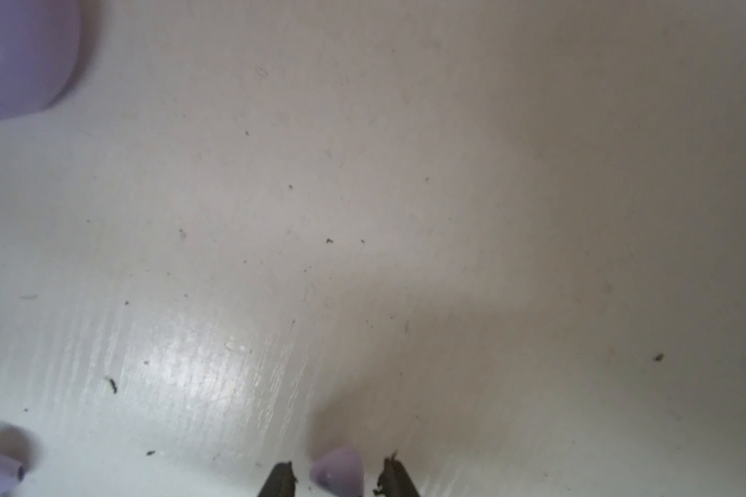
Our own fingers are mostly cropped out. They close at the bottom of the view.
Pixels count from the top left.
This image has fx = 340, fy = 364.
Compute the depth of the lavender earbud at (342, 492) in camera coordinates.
Approx. 10.1cm.
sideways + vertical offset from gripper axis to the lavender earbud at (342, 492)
Right: 0.3cm, then down: 0.8cm.
